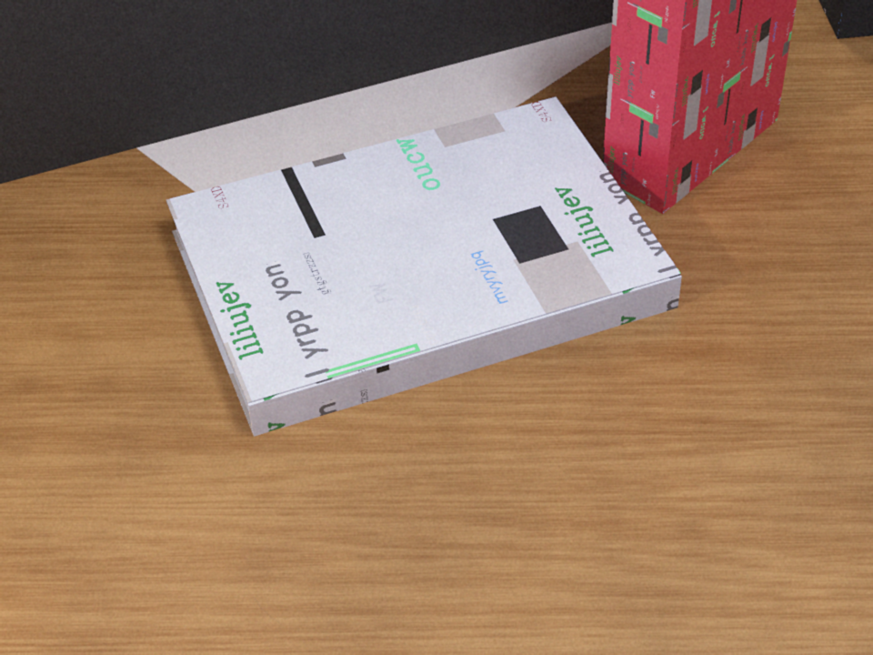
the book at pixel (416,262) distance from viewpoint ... 0.690 m
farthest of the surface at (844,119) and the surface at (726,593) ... the surface at (844,119)
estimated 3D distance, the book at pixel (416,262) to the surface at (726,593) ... 0.197 m
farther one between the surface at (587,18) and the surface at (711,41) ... the surface at (587,18)
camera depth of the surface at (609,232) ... 0.700 m
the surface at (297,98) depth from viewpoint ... 0.796 m
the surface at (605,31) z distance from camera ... 0.835 m
